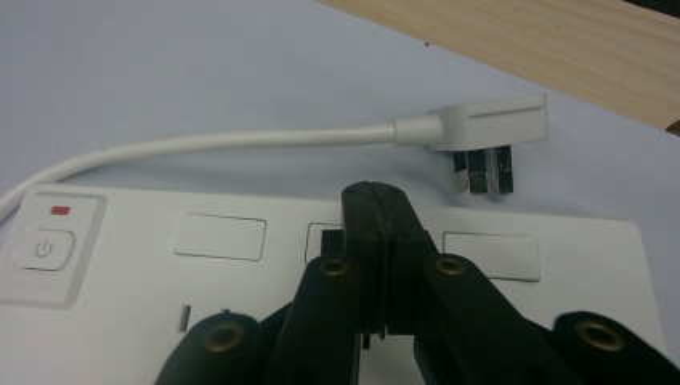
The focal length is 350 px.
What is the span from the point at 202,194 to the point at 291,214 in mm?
33

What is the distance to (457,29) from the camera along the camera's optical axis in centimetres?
20.5

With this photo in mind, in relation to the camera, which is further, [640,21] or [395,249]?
[640,21]

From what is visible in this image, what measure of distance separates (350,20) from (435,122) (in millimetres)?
91

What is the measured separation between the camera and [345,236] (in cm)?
7.7

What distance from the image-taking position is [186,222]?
120 millimetres

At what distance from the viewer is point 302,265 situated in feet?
0.368

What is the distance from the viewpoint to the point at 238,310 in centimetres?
10.9

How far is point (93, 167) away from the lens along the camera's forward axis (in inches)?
5.98

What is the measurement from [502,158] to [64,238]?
0.527ft

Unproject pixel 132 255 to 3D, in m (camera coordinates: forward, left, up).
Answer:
(0.116, 0.070, -0.021)

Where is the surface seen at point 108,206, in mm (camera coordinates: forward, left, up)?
(123, 82, -5)

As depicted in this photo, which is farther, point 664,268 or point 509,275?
point 664,268

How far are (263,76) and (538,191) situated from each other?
0.136m

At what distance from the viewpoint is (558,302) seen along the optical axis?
0.105m

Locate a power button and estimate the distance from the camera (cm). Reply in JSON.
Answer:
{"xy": [44, 247], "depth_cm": 11.7}

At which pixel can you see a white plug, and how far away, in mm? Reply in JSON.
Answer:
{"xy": [489, 127], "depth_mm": 116}

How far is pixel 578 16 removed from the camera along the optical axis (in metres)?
0.205

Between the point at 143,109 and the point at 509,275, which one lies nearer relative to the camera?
the point at 509,275
